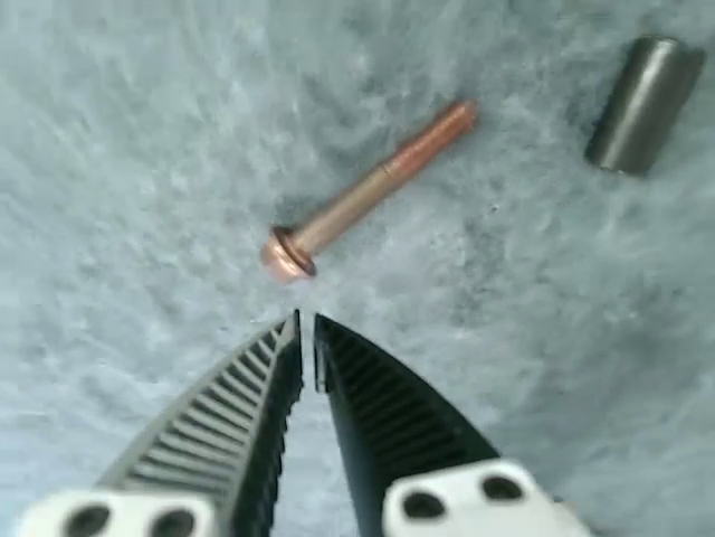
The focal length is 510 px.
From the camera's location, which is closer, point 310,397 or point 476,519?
point 476,519

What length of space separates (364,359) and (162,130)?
0.294 feet

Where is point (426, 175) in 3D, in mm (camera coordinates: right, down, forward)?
(24, -28, 155)

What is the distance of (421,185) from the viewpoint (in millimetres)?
157

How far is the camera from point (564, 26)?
0.14 metres

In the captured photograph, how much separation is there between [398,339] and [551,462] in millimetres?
105

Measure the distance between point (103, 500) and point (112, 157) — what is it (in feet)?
0.35

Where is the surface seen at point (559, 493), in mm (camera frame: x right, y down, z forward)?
(101, 108, 244)

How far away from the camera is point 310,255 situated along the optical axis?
166mm

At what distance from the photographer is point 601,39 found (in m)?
0.14

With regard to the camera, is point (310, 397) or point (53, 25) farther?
point (310, 397)

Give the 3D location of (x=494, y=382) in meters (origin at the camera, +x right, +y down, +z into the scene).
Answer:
(0.057, 0.045, 0.199)

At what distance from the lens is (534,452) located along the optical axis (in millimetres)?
226

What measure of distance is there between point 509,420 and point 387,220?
0.11 meters

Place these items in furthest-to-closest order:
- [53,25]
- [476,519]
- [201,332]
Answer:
[201,332]
[53,25]
[476,519]

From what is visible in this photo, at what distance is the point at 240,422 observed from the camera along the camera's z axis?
0.299ft

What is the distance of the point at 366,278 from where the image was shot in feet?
0.57

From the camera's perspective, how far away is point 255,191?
0.517 feet

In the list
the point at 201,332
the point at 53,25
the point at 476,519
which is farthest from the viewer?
the point at 201,332

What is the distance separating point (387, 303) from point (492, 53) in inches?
3.36

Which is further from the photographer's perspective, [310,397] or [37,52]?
[310,397]

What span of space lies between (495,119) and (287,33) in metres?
0.06

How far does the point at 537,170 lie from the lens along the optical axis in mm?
156
